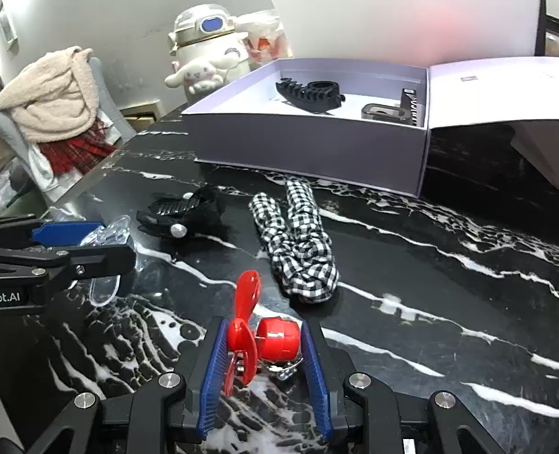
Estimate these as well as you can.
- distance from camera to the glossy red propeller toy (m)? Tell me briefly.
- 0.104 m or so.
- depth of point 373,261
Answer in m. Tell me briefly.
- I'd estimate 0.169 m.
